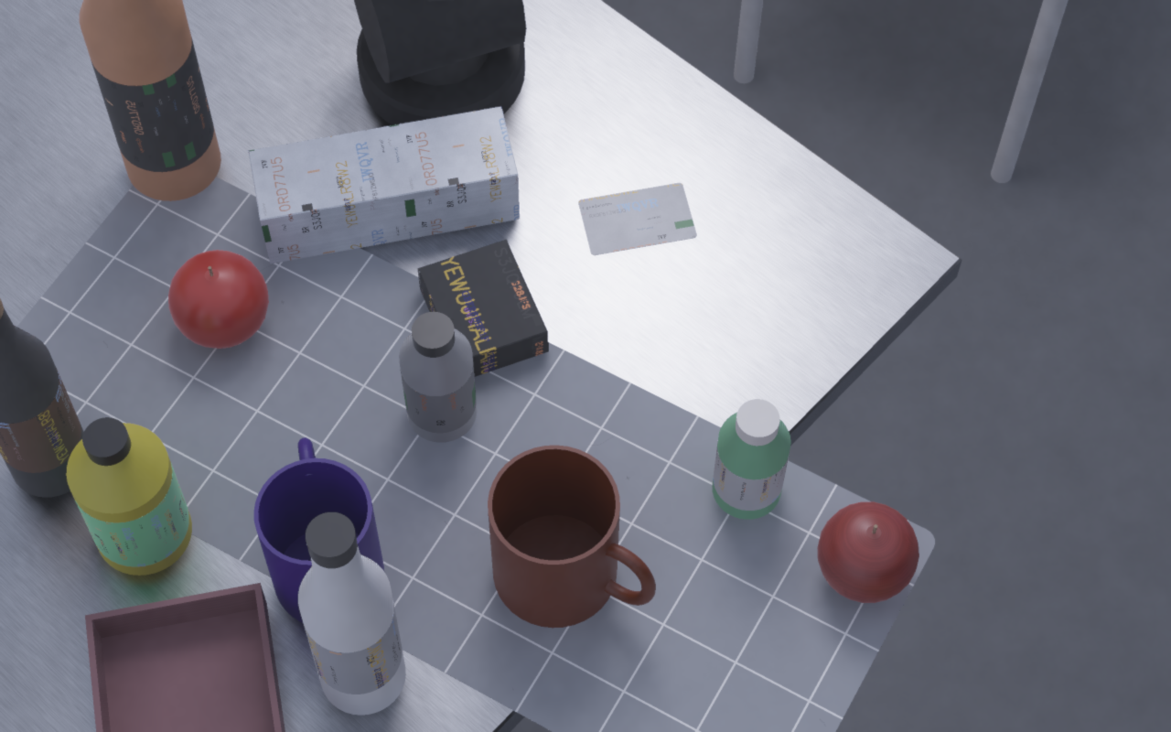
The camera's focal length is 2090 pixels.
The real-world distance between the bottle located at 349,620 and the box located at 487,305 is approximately 1 foot.
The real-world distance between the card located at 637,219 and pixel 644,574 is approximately 1 foot.
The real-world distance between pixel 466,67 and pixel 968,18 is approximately 5 feet.
